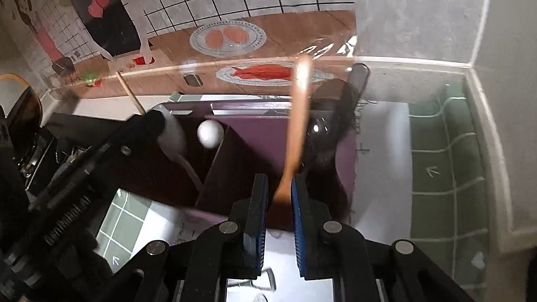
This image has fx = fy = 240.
What's the minimum gripper opening that fits around the white spoon? Measure in meters. Answer in JSON. Answer: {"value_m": 0.022}
Where along the depth axis is the green checked mat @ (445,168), counting from the camera? Measure in meters. Answer in JSON. Answer: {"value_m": 0.199}
how far away is the purple utensil holder from the camera in this shot
Measure in meters. Answer in JSON. Answer: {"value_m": 0.181}
